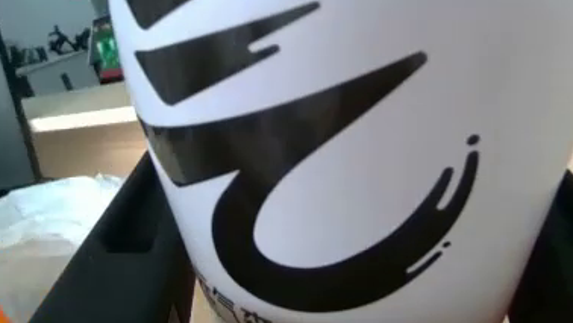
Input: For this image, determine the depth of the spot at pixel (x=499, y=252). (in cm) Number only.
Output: 7.2
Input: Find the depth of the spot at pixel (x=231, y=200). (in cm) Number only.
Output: 6.7
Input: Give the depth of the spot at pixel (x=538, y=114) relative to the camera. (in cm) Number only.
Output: 6.0
